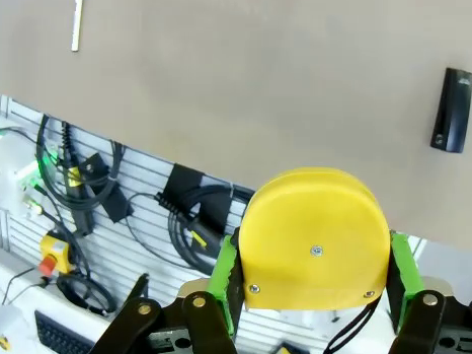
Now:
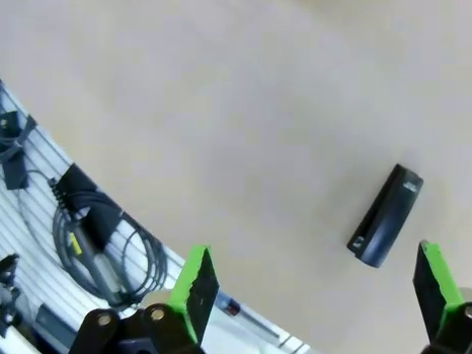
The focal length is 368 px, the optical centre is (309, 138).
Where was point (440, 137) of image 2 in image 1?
[471, 36]
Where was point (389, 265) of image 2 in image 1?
[469, 147]
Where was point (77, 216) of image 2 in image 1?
[191, 215]
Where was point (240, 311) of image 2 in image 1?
hidden
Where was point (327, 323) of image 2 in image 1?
[435, 215]
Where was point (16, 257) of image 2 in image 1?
[146, 275]
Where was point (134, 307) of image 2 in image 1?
hidden
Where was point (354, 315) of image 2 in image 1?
[453, 201]
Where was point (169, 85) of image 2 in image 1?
[246, 72]
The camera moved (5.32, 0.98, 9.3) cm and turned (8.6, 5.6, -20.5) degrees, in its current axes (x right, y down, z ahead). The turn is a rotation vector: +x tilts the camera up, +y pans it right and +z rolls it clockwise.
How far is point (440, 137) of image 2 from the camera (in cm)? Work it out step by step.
In image 1: (471, 36)
Lens distortion: too large to triangulate
Depth by eye: about 42.3 cm
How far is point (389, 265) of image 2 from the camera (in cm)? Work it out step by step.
In image 1: (469, 147)
Lens distortion: too large to triangulate
Depth by eye: about 44.1 cm
